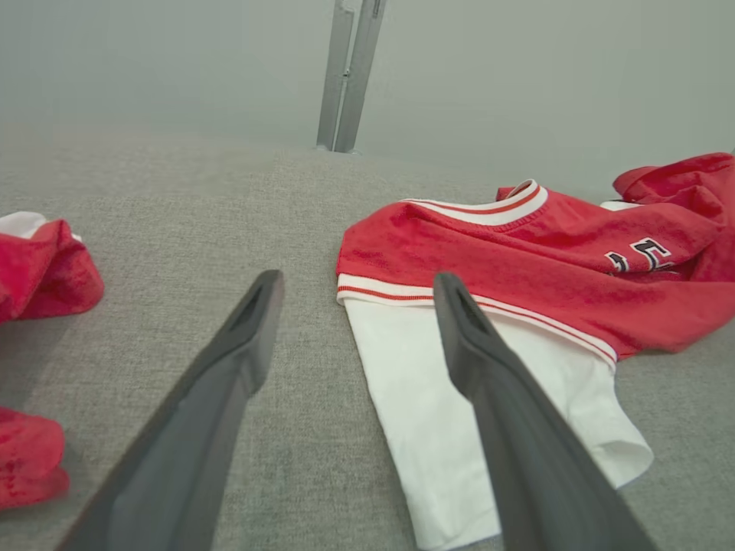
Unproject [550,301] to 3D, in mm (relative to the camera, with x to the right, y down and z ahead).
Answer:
(112, 16, 235)

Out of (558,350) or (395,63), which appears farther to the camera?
(395,63)

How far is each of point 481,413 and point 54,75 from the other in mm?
790

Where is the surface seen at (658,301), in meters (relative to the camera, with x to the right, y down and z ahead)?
(0.191, 0.017, 0.252)

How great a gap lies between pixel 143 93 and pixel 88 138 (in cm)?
37.0

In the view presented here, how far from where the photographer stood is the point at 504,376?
0.242 feet

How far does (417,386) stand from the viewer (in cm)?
18.1

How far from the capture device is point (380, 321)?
206 millimetres

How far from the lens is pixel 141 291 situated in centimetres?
19.1

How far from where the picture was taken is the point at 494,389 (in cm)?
7.3

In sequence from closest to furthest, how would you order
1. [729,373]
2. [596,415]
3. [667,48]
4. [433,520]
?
[433,520], [596,415], [729,373], [667,48]

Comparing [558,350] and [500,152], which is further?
[500,152]

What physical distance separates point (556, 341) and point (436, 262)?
79 millimetres

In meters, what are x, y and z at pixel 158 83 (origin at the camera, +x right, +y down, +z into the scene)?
(-0.351, -0.324, 0.588)

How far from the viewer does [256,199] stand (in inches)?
10.90

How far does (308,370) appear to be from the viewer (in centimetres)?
18.1

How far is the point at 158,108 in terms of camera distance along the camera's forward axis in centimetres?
61.3

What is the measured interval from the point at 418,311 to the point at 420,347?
0.025 m

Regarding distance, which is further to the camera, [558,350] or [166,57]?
[166,57]

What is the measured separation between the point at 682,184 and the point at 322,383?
372 millimetres

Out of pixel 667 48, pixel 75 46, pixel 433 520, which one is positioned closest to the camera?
pixel 433 520

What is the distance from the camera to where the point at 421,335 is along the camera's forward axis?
204 millimetres

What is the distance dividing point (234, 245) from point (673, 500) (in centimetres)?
26.7
